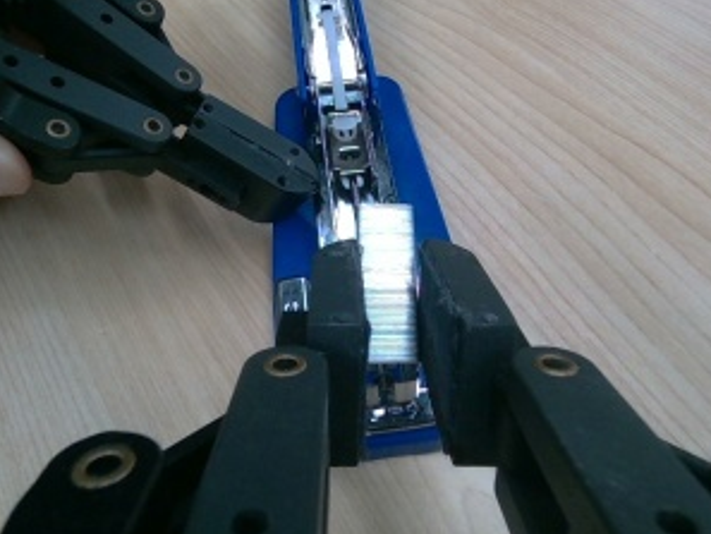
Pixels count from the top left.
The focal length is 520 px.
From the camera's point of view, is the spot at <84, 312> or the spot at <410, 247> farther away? Of the pair the spot at <410, 247> and the spot at <84, 312>, the one farther out is the spot at <84, 312>.
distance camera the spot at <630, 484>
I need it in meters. The distance from the camera to the spot at <630, 484> comes out to 0.050 m.
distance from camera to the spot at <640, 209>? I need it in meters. In this image, the depth of the spot at <640, 209> is roughly 0.176 m.
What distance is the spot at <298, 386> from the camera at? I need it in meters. In camera coordinates, the spot at <298, 386> has a depth of 0.065 m.
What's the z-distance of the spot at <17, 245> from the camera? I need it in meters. Looking through the camera, the spot at <17, 245> is about 0.183 m away.
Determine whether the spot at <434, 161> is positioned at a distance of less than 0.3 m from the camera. Yes.
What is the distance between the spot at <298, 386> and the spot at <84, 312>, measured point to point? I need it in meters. The real-world distance between the spot at <298, 386> and the spot at <84, 312> is approximately 0.132 m.
